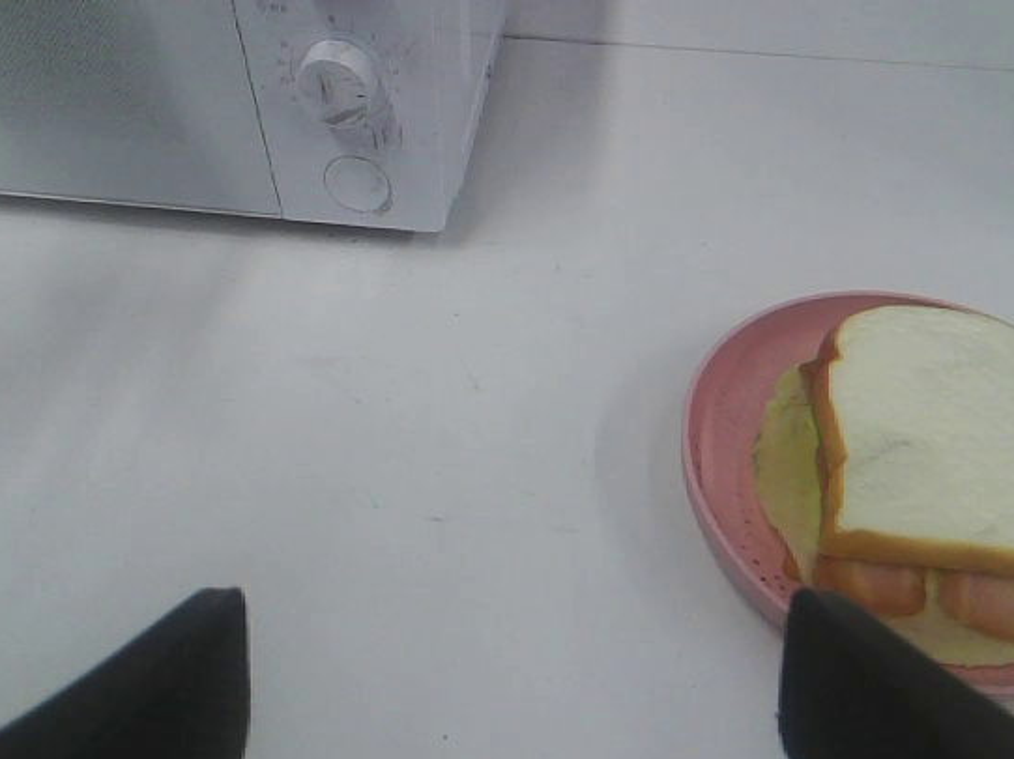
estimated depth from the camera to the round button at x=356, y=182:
50.1 cm
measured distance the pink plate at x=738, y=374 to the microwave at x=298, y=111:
25.5 cm
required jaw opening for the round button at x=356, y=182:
3.5 cm
